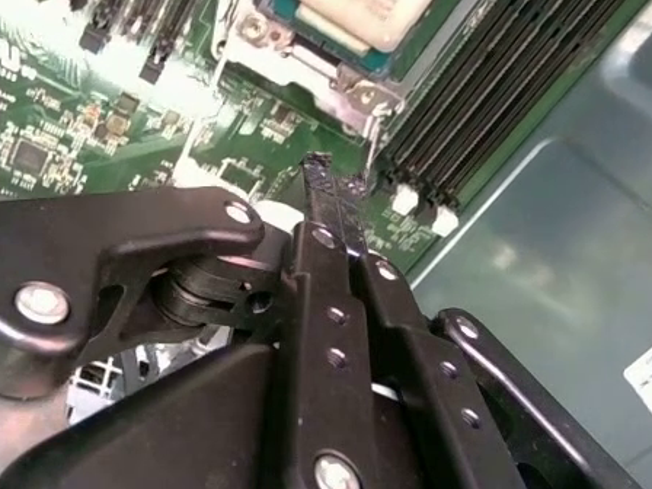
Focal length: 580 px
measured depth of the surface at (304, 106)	21.5 centimeters
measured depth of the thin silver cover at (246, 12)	18.8 centimeters
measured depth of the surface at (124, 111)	20.6 centimeters
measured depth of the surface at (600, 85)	21.6 centimeters
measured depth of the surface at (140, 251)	8.9 centimeters
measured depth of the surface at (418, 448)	8.5 centimeters
